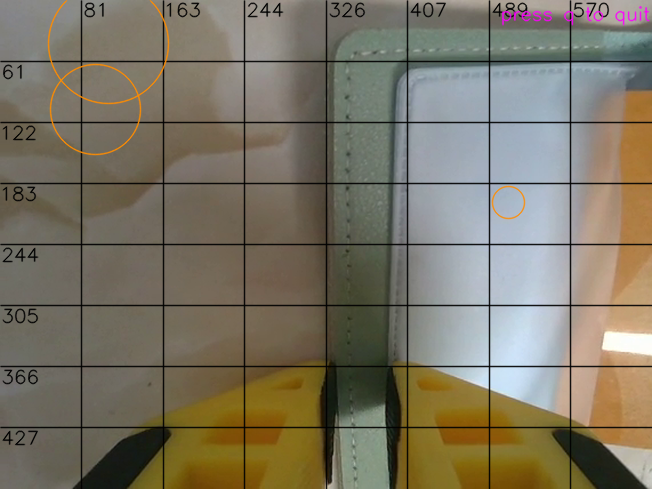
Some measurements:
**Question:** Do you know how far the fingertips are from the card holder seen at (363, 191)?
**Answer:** 4.2 cm

